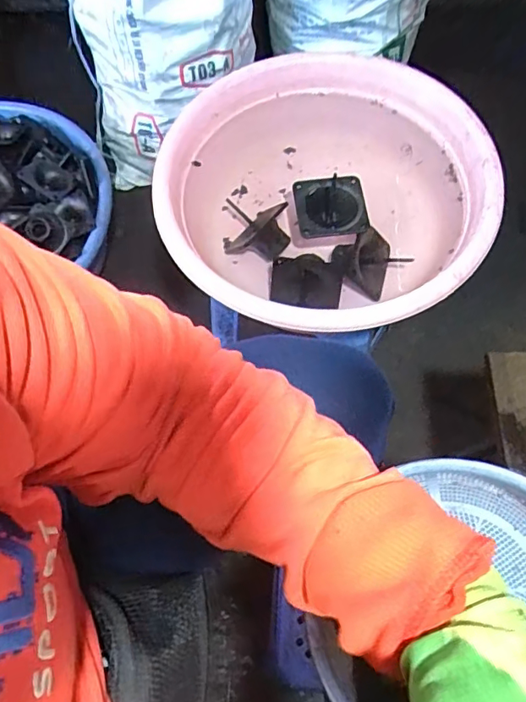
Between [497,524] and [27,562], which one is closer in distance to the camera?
[27,562]

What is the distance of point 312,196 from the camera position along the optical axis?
0.735 metres

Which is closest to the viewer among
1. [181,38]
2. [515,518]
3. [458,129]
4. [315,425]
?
[315,425]

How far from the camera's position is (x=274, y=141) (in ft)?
2.629

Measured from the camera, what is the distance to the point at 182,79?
3.917 ft

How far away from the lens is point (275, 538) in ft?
0.831

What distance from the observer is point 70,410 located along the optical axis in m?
0.210

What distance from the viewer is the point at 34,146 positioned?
3.875 feet

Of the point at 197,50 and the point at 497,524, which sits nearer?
the point at 497,524

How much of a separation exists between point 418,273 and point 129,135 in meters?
0.900

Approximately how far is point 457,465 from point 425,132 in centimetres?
51.7

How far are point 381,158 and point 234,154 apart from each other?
222 millimetres

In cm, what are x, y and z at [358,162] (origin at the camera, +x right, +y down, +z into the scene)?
(14.5, -28.7, 80.2)

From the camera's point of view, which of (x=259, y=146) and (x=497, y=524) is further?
(x=259, y=146)

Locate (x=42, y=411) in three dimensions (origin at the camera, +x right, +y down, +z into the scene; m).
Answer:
(-0.082, 0.023, 0.197)

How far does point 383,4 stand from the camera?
121.4 cm

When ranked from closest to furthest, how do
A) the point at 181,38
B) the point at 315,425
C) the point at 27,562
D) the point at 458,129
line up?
the point at 27,562, the point at 315,425, the point at 458,129, the point at 181,38

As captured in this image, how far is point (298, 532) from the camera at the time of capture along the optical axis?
24.7 centimetres

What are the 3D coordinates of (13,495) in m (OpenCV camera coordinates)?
(-0.090, 0.052, 0.191)

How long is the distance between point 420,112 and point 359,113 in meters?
0.090

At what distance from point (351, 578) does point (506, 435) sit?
523 mm

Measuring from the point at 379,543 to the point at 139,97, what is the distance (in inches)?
47.83

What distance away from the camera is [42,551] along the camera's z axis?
0.198 metres
